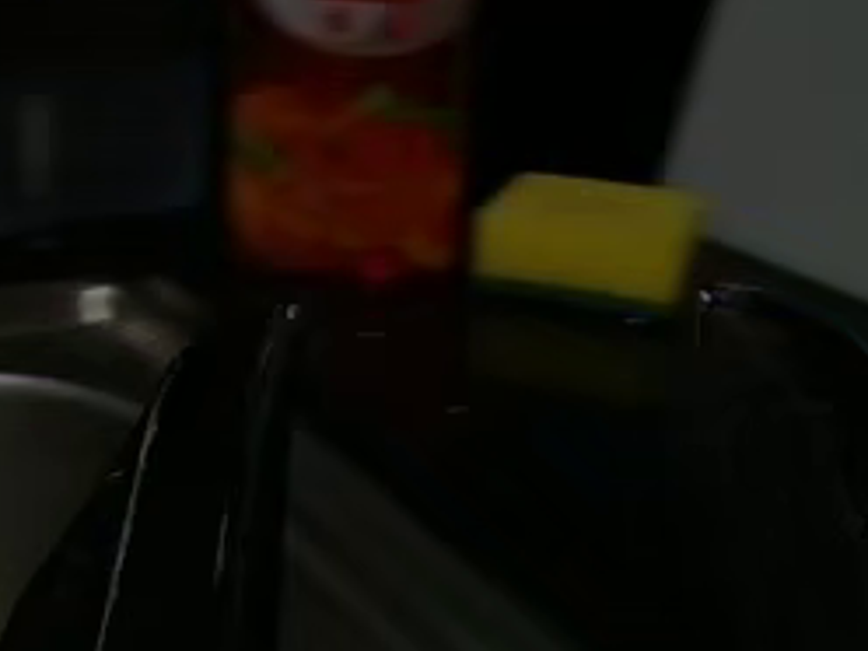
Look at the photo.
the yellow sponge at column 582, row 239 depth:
50.2cm
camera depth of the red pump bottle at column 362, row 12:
48.8cm
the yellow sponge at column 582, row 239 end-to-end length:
7.8cm
